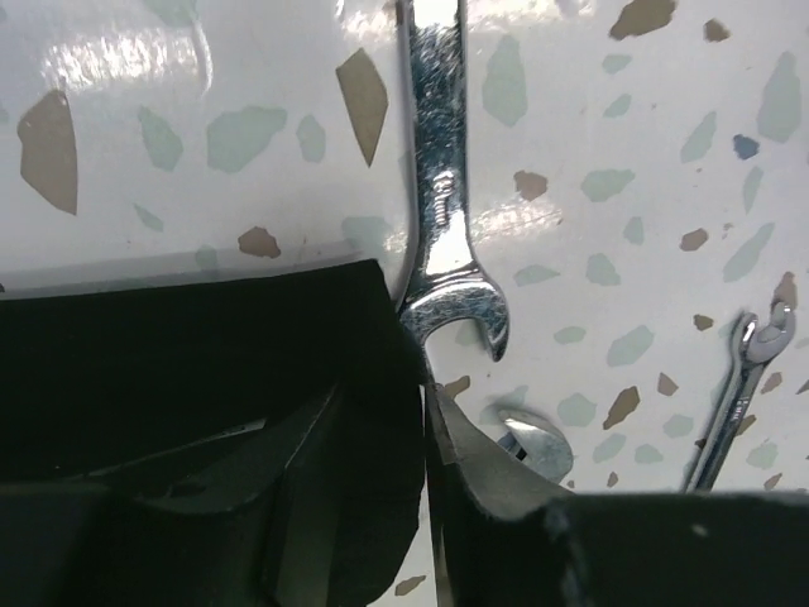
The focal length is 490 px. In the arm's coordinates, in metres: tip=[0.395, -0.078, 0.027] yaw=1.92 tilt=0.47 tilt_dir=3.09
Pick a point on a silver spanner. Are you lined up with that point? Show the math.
Silver spanner: pixel (756, 344)
Going straight down, the gripper lands at: (383, 382)
Error right in the picture: about 0.146 m
Error up in the picture: about -0.005 m (measured parallel to the ground, though from here the point appears above the landing spot)
Picture right, in the arm's axes = (cos(yaw), sin(yaw)) = (cos(1.92), sin(1.92)) = (-0.342, 0.940)
Picture up, in the arm's axes = (-sin(yaw), cos(yaw)) = (-0.940, -0.342)
Move = error right * picture right + error up * picture up = 0.146 * (-0.342, 0.940) + (-0.005) * (-0.940, -0.342) = (-0.045, 0.139) m
New position = tip + move = (0.395, -0.078) + (-0.045, 0.139) = (0.350, 0.061) m
Distance to move = sqrt((-0.045)^2 + 0.139^2) = 0.146 m
Lined up (within 0.02 m)? 0.146 >= 0.02, so no
